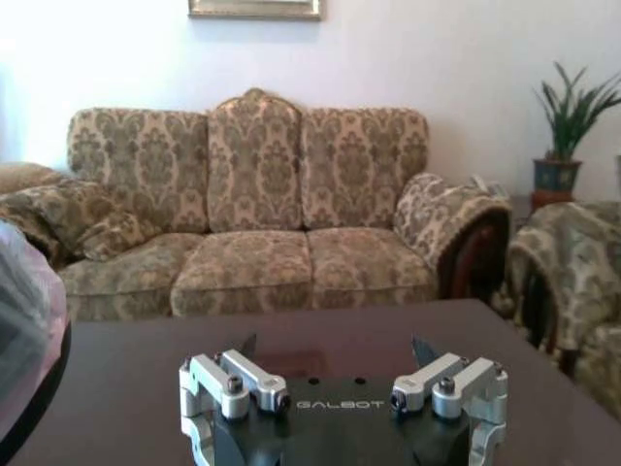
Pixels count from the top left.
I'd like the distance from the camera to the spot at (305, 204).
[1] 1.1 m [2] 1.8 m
2
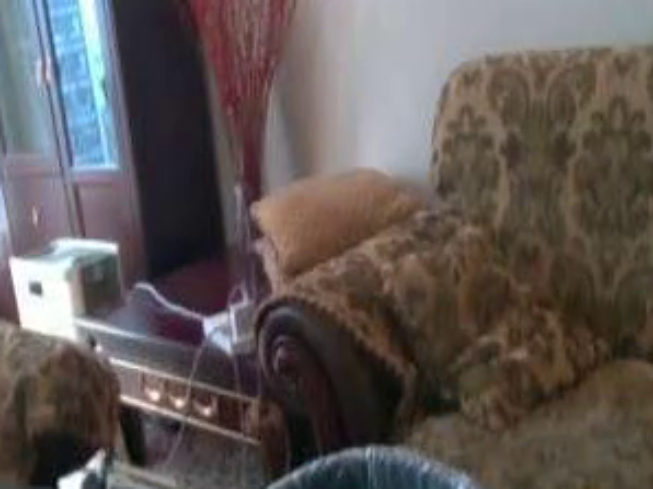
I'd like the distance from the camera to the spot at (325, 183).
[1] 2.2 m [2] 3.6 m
1
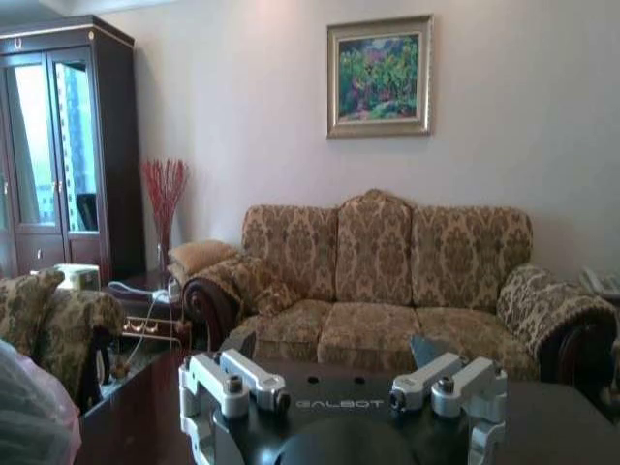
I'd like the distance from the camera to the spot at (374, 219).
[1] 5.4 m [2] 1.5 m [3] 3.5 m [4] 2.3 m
4
